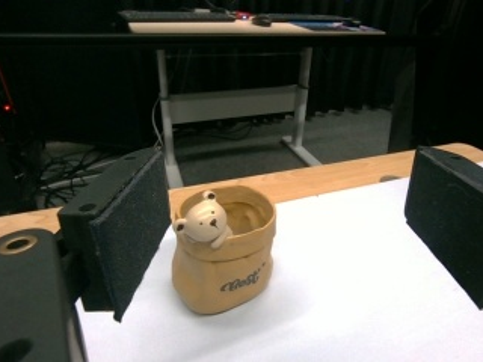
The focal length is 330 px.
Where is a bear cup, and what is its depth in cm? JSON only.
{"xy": [224, 249], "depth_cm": 22.7}
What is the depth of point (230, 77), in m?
2.014
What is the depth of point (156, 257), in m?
0.311
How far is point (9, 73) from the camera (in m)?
1.542
